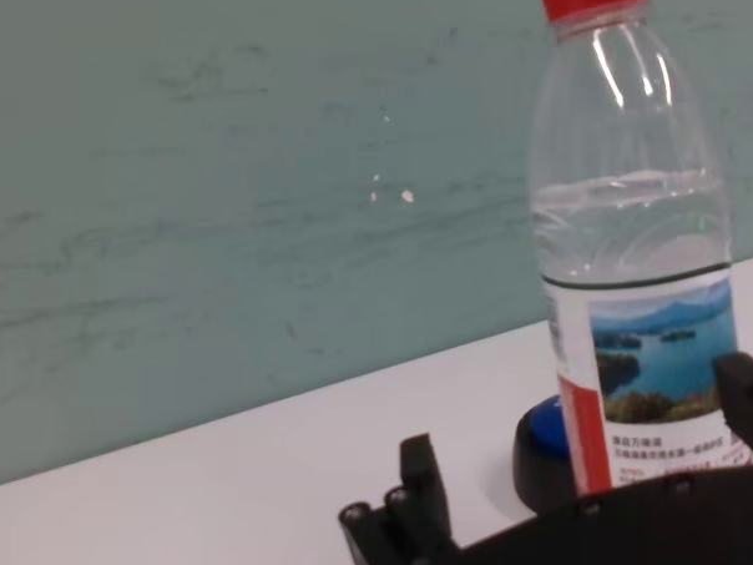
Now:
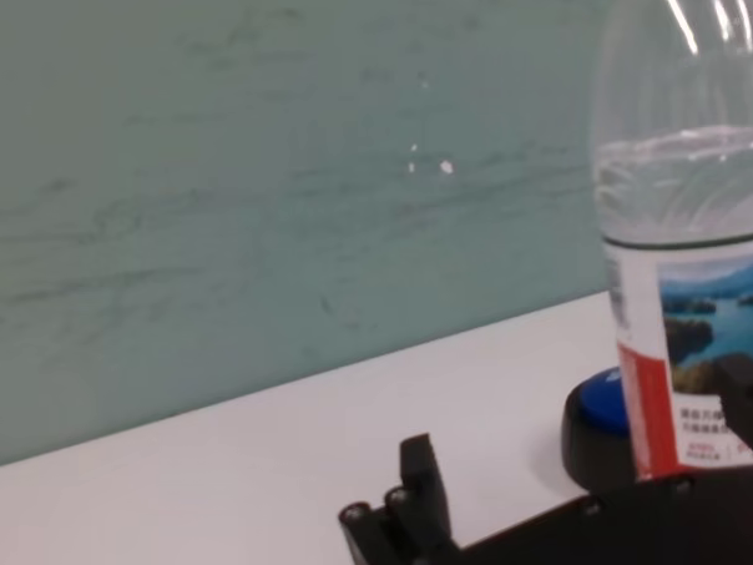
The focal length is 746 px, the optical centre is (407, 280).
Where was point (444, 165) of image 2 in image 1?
[405, 194]
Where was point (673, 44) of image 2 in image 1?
[602, 98]
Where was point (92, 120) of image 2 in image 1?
[58, 151]
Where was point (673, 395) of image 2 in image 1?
[606, 424]
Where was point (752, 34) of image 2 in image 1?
[671, 93]
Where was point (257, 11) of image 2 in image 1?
[222, 47]
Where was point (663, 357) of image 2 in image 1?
[596, 388]
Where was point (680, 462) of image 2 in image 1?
[613, 485]
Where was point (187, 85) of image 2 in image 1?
[153, 117]
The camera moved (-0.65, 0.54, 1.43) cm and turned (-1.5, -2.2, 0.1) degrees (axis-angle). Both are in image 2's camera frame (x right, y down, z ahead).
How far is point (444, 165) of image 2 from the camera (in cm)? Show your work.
Match in image 1: (405, 194)
Lens distortion: small
With the camera's turn undone = (405, 194) rotated by (1.5, 2.2, -0.1) degrees = (434, 174)
Parallax in x = 434 − 444 = -10 px
Pixels from centre = 434 − 407 = 27 px
Depth = (focal length × move right − pixels from centre × move ahead) ÷ parallax = (746 × (-0.65) − 27 × 1.43) ÷ (-10) = (-484.9 − 38.61) ÷ (-10) = -523.51 ÷ (-10) = 52.4 cm
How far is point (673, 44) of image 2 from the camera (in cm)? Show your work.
Match in image 1: (602, 98)
Lens distortion: small
With the camera's turn undone = (602, 98) rotated by (1.5, 2.2, -0.1) degrees = (634, 75)
Parallax in x = 634 − 673 = -39 px
Pixels from centre = 634 − 407 = 227 px
Depth = (focal length × move right − pixels from centre × move ahead) ÷ parallax = (746 × (-0.65) − 227 × 1.43) ÷ (-39) = (-484.9 − 324.61) ÷ (-39) = -809.51 ÷ (-39) = 20.8 cm
